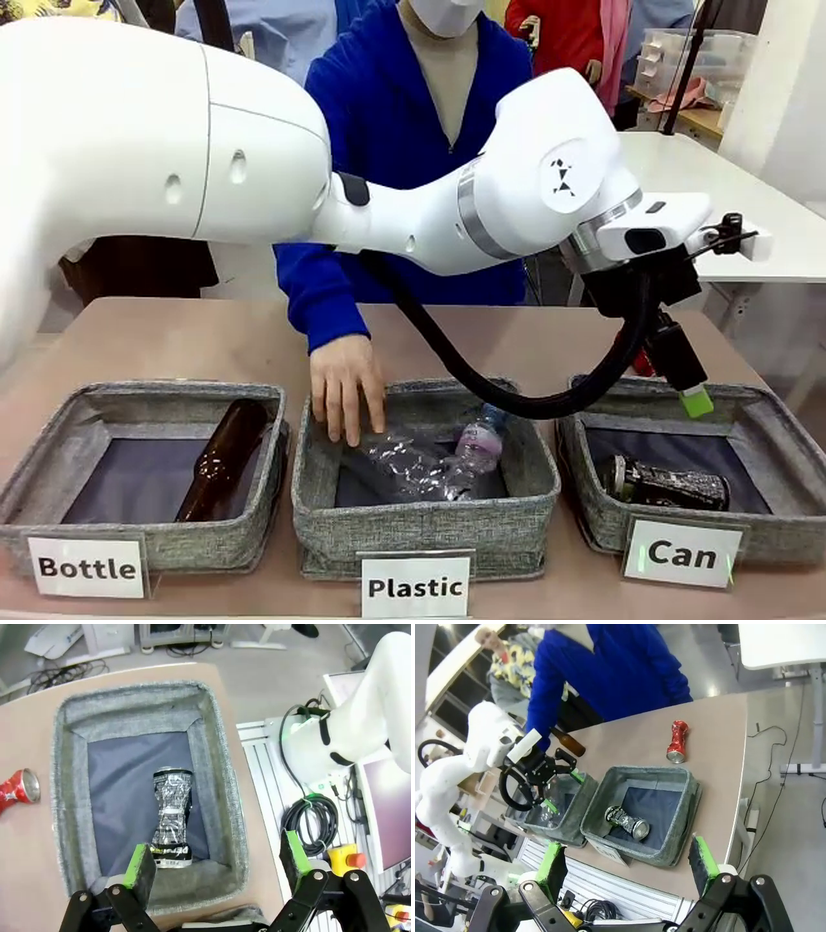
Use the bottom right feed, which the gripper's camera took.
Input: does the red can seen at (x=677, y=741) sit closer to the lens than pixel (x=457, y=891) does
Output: Yep
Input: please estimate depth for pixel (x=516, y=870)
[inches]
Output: 41.6 in
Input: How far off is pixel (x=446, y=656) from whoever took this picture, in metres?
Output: 3.819 m
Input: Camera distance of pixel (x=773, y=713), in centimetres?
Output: 152.1 cm
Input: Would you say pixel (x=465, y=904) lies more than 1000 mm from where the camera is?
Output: Nope
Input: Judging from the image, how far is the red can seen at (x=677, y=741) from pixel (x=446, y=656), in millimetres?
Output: 6123 mm
